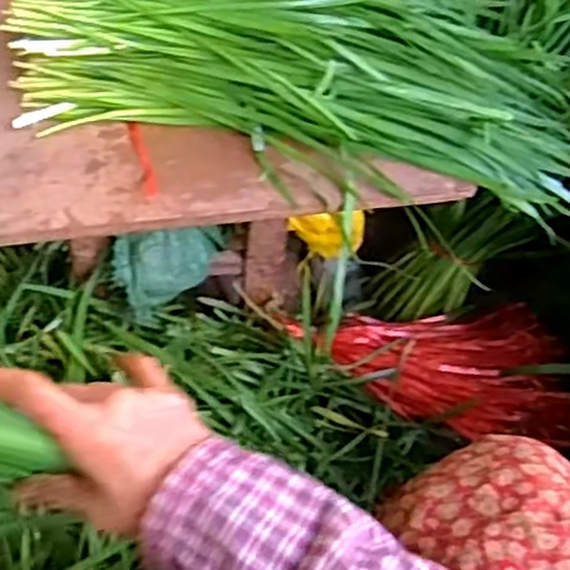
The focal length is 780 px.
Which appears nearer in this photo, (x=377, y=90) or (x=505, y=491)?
(x=505, y=491)

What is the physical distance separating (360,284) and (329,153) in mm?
394

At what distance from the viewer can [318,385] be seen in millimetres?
829

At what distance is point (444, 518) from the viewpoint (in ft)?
1.475

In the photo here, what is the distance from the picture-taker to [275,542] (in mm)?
371

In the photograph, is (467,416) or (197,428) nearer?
(197,428)

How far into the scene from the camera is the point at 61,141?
651 millimetres

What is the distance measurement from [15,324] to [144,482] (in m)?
0.477

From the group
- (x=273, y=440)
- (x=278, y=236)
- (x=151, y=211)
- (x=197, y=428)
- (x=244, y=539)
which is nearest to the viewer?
(x=244, y=539)

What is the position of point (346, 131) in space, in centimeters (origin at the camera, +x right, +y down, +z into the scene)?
(4.9, -12.4, 62.8)

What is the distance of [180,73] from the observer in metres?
0.634

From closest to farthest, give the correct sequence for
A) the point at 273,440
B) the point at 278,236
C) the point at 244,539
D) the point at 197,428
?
the point at 244,539 → the point at 197,428 → the point at 273,440 → the point at 278,236

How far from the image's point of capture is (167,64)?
632 mm

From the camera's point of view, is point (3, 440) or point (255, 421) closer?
point (3, 440)

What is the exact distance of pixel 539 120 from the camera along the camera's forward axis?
0.732m

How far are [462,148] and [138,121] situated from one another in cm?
27.2

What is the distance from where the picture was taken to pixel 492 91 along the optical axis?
0.688m

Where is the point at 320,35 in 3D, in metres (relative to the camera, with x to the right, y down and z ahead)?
(0.030, -0.208, 0.647)

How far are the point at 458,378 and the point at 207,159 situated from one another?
0.391 meters

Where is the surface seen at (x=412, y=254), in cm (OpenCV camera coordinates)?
(15.1, -3.7, 93.0)

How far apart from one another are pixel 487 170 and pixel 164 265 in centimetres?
31.7

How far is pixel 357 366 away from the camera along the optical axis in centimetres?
86.9

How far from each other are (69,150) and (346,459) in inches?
15.94
